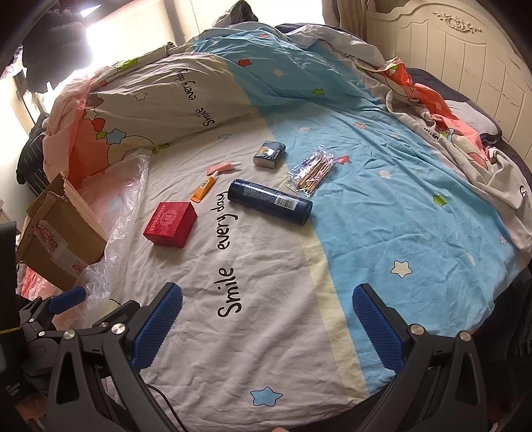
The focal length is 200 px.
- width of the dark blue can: 0.04 meters
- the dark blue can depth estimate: 0.30 meters
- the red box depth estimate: 0.29 meters
